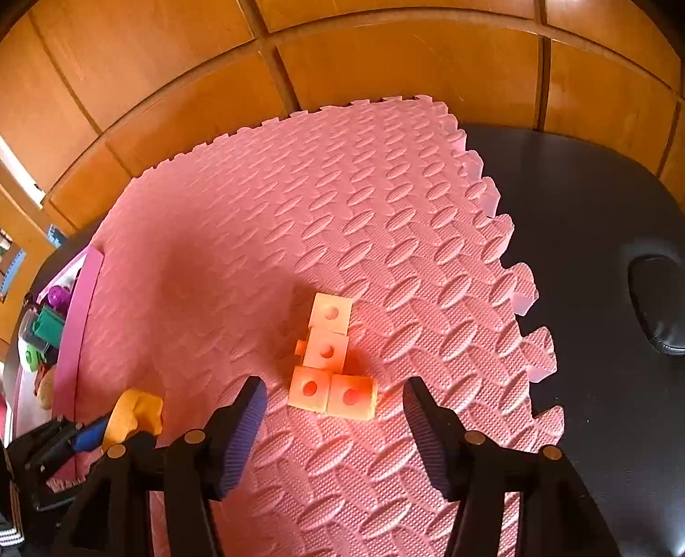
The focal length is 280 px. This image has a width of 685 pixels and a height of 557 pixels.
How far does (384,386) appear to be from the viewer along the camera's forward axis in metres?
0.138

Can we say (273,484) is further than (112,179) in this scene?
No

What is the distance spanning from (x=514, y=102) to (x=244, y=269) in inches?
17.48

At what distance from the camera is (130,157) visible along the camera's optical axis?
41.8cm

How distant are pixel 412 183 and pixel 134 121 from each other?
1.647 feet

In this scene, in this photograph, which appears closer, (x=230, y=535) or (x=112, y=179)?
(x=230, y=535)

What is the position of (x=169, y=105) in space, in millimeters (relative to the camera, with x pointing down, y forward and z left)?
(-302, 343, 284)

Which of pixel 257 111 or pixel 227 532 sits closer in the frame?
pixel 227 532

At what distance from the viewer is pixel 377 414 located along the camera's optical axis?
0.426 ft

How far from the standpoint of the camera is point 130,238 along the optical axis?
29.6cm

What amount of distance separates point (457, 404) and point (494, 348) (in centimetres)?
3.8

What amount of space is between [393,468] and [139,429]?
15.7 cm

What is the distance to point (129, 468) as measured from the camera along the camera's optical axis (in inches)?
1.92

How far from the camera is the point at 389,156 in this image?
0.831ft

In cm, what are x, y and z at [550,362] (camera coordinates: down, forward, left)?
(4.4, 12.2, -11.8)

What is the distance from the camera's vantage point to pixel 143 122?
1.181 feet

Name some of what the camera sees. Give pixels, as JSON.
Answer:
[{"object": "black padded table", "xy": [616, 306]}]

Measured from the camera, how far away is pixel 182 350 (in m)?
0.179
